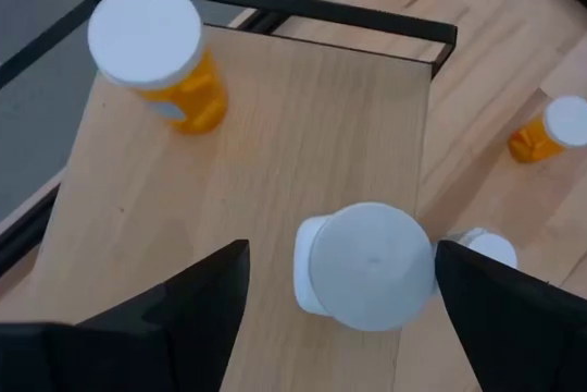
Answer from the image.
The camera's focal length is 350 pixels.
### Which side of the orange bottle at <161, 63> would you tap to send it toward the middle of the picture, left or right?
left

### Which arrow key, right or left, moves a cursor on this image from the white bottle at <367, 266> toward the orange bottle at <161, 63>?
left

